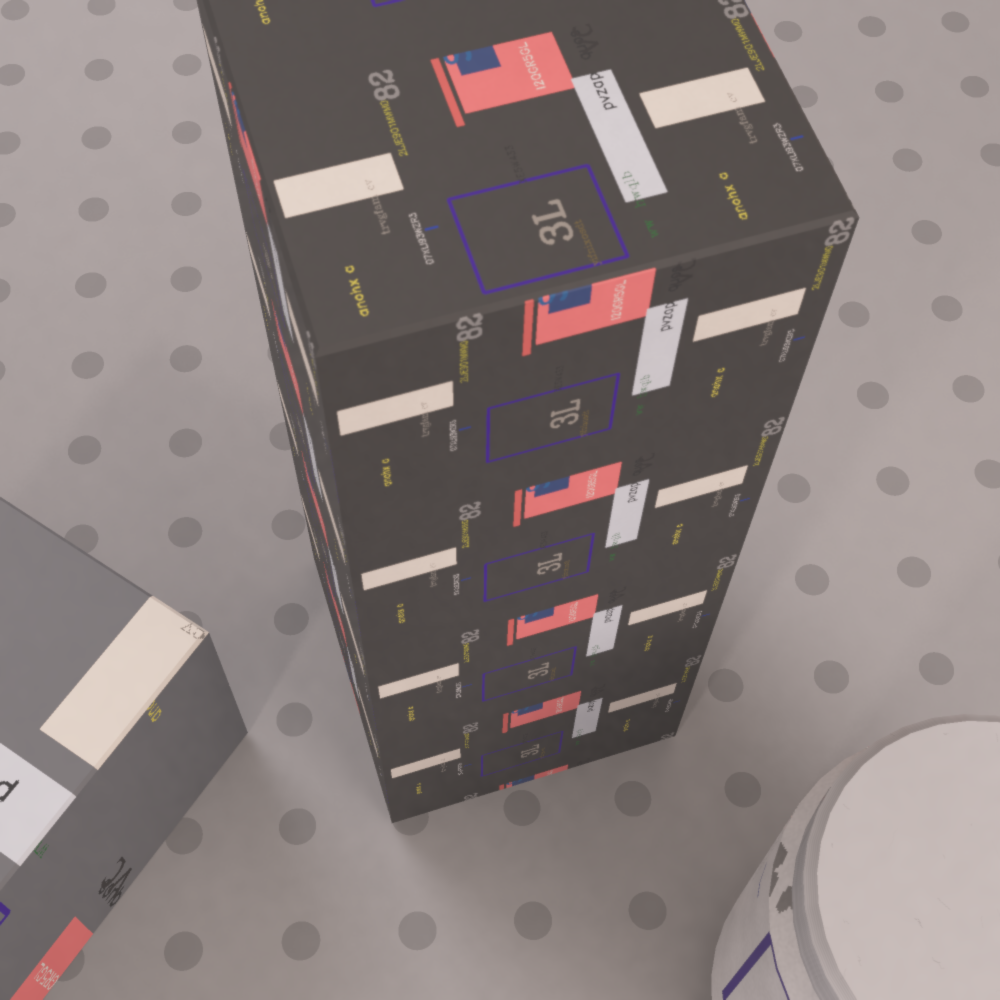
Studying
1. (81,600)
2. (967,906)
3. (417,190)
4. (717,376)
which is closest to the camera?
(417,190)

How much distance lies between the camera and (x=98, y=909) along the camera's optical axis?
0.356 metres

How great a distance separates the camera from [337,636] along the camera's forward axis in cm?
39.2

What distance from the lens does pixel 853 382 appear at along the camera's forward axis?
1.429 ft

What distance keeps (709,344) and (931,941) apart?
11.4 centimetres

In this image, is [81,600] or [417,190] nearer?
[417,190]

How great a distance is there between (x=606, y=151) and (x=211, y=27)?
2.30 inches

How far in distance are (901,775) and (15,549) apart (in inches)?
7.44

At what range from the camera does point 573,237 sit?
7.86 inches

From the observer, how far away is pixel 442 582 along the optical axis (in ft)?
0.859

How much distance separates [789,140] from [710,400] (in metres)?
0.043

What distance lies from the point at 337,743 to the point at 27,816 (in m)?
0.093

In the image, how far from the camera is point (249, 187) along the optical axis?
0.231 meters

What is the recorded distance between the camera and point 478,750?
1.138 feet

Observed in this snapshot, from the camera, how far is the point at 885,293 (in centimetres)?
45.0

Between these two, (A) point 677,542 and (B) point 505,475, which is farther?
(A) point 677,542

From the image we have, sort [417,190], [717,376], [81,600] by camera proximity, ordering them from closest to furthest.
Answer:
[417,190] → [717,376] → [81,600]

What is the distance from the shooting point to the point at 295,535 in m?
0.411

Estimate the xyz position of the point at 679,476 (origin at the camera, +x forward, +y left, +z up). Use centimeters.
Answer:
(25.5, -2.9, 0.4)

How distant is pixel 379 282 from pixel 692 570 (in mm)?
117

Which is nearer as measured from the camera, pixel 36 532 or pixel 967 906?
pixel 967 906

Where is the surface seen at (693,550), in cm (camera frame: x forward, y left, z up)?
(28.4, -3.5, -0.9)

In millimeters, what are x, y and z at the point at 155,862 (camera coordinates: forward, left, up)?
(371, 82, -86)
